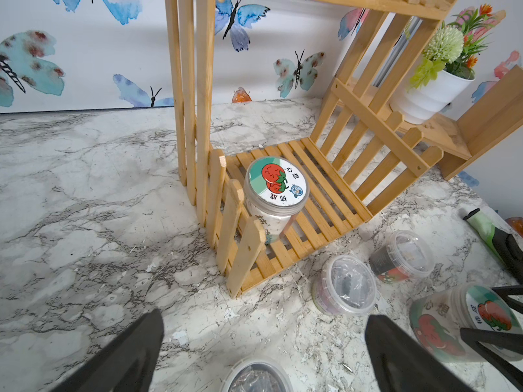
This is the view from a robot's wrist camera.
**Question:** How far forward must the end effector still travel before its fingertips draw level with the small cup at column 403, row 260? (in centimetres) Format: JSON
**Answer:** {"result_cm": 18.1}

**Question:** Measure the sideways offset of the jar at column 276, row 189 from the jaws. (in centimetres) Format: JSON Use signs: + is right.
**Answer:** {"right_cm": 1.6}

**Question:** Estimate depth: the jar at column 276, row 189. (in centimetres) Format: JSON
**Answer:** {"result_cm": 26.4}

